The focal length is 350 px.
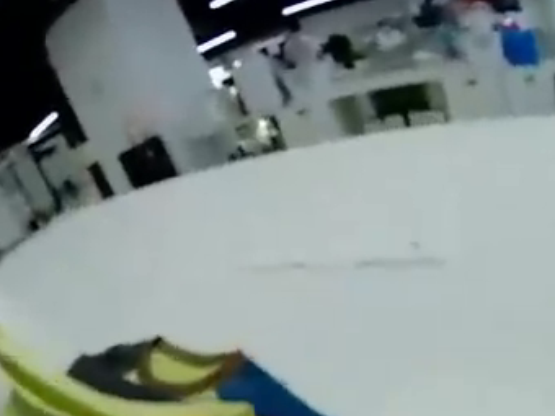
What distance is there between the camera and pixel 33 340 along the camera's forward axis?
0.463 metres

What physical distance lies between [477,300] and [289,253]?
26.7 centimetres

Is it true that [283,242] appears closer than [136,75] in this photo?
Yes

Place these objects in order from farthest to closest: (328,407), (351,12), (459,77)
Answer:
(351,12), (459,77), (328,407)

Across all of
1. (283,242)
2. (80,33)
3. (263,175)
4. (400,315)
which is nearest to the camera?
(400,315)

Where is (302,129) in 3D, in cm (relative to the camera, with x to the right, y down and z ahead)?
(18.9, -55.5, 238.3)

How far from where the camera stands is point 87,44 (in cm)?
254.0

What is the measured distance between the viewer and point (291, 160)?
953 mm

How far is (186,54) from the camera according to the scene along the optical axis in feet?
10.124

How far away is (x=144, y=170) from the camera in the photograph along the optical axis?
2.630m

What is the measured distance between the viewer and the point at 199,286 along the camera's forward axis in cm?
47.1

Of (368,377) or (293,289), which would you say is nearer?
(368,377)

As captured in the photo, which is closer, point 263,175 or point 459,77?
point 263,175

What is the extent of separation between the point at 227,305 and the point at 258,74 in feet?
7.398

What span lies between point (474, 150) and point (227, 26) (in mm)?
5857

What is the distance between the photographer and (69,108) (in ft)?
9.510

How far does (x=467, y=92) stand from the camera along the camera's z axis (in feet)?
6.074

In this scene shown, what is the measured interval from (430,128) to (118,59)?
2649 millimetres

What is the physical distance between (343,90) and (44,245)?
2.050 metres

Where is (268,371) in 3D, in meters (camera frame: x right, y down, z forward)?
(-0.005, 0.147, 0.286)

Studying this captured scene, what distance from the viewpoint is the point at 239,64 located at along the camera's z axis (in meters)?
2.365

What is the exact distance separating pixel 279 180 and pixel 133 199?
0.713 metres

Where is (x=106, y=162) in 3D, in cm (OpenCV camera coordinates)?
(-163.6, -49.1, 303.0)
